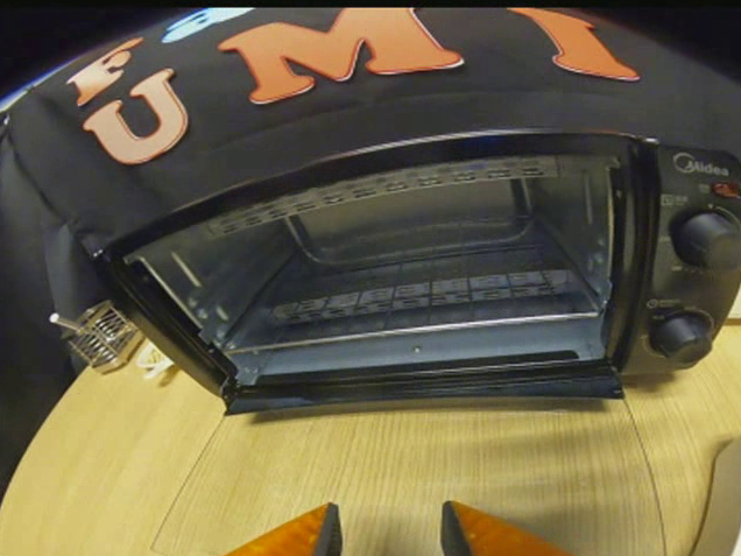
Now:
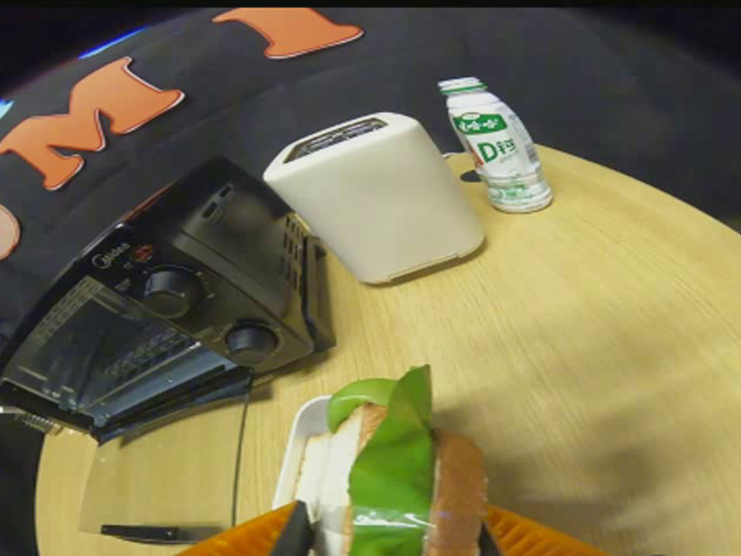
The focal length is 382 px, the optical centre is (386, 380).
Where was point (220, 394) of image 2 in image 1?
[555, 396]
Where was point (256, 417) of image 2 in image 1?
[603, 439]
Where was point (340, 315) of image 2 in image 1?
hidden
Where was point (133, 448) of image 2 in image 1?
[305, 430]
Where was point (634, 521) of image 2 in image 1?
out of view
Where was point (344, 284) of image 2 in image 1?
hidden
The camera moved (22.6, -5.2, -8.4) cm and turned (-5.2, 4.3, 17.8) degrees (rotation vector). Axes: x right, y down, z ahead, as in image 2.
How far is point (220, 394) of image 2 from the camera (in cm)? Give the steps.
Match in image 1: (555, 396)
Lens distortion: too large to triangulate
Estimated depth: about 30.9 cm
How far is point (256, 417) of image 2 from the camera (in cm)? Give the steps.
Match in image 1: (603, 439)
Lens distortion: too large to triangulate
Estimated depth: about 29.9 cm
